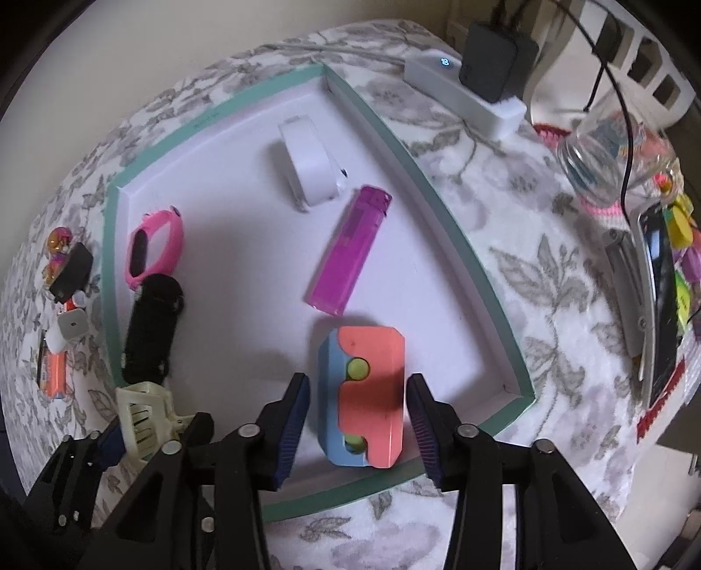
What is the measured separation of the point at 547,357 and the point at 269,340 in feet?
0.556

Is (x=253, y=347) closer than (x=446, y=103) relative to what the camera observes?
Yes

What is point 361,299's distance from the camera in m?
0.147

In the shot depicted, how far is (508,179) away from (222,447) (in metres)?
0.226

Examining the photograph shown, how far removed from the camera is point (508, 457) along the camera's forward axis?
0.067m

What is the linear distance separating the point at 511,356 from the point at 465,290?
1.78 inches

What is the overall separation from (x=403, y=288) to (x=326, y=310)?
0.144ft

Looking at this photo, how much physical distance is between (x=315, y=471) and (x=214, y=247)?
15.3 cm

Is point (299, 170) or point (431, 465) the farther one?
point (299, 170)

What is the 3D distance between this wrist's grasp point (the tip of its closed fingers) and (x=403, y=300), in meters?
0.051

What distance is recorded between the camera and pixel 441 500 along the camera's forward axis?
0.125m

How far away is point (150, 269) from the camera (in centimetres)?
14.4

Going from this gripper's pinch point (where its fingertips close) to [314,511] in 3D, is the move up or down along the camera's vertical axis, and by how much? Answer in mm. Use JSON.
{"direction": "down", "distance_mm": 59}

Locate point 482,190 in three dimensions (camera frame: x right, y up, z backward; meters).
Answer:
(0.087, 0.082, -0.158)

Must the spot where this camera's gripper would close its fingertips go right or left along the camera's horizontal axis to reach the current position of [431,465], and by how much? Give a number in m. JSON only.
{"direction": "right", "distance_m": 0.024}

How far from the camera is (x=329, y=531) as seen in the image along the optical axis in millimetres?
124

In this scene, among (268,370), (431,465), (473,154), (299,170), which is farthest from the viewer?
(473,154)

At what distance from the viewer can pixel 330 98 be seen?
0.597 feet

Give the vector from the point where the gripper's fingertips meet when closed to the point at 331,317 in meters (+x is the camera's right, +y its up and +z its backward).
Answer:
(-0.014, 0.032, -0.017)

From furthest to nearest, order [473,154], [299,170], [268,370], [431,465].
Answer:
[473,154] → [268,370] → [299,170] → [431,465]

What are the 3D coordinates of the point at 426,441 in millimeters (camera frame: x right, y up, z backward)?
(25, -47, -85)

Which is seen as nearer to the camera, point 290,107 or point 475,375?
point 475,375

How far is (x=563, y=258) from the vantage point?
0.146m

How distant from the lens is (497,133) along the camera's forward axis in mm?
161

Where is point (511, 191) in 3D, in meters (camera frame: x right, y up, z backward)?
(0.113, 0.084, -0.157)

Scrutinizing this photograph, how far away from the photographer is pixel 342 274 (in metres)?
0.142

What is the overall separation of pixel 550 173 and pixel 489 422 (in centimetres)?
20.0
